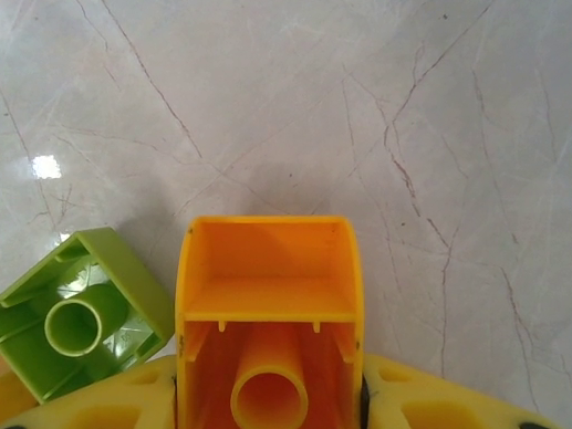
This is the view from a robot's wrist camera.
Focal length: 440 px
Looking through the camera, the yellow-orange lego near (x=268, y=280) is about 9.8 cm away.
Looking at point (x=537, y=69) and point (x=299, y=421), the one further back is point (x=537, y=69).
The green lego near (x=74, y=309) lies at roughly 9.8 cm from the camera.
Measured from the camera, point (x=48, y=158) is 11.4 cm away.
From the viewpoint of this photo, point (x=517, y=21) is 11.7 cm away.
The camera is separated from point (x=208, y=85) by 11.5 cm.
